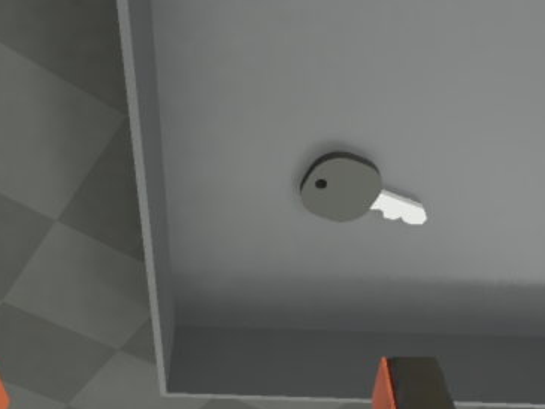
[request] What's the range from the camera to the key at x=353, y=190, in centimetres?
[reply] 20.1 centimetres.
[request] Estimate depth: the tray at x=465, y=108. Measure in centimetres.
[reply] 18.8 centimetres.
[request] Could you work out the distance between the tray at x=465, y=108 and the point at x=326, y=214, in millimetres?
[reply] 54 millimetres.
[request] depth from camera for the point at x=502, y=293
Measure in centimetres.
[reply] 23.8 centimetres.
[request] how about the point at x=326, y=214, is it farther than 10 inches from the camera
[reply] Nope.
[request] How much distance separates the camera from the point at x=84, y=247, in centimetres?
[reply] 22.4 centimetres.
